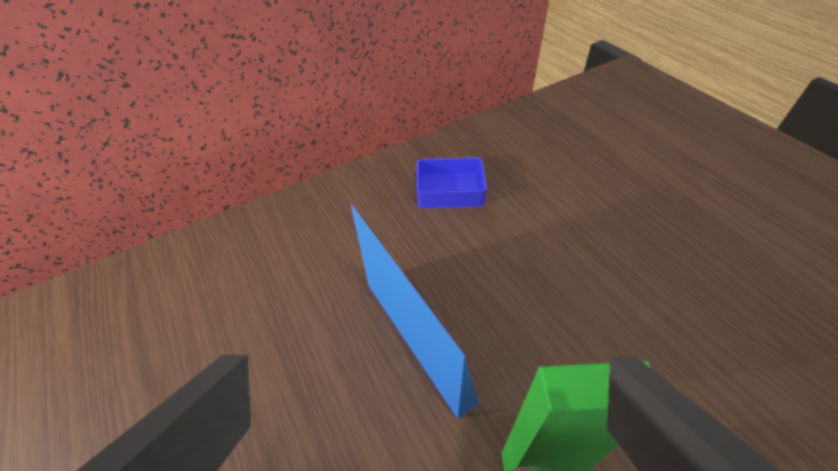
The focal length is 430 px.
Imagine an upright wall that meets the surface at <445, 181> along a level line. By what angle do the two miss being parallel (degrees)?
90
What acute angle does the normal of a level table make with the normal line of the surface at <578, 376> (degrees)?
0
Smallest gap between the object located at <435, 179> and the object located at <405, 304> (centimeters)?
9
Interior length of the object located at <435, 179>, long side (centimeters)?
6
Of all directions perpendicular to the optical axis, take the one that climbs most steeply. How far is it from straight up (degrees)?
50
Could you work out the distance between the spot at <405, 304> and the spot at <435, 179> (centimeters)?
20
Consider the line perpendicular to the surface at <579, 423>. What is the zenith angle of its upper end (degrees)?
90
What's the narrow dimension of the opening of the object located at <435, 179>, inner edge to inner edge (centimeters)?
5
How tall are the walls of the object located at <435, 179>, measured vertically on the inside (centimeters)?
2
